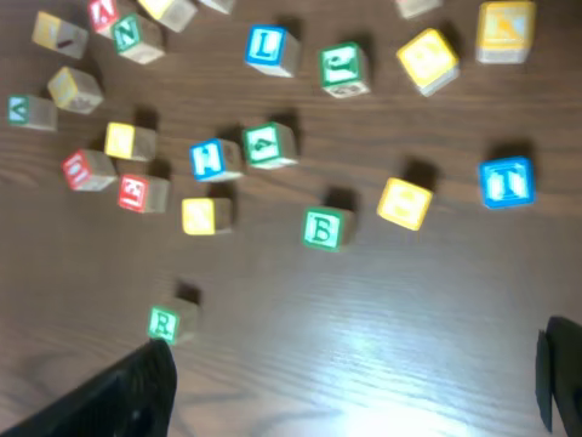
Input: If the yellow-faced cube at (205, 211) were knocked directly away from the yellow block at (426, 55), would it slide toward the right or left edge of the picture?
Output: Left
Input: Which way in the image should the yellow block at (426, 55) be dragged so it ends up nearer the yellow-faced cube at (205, 211), right or left?
Output: Left
Input: Does the right half of the photo contain more or less of the yellow cube at (404, 202) than the left half?
Output: More
Input: Of two statements, 'the yellow cube at (404, 202) is left of the centre' and 'the yellow cube at (404, 202) is right of the centre', which is false, the second or the first?
Output: The first
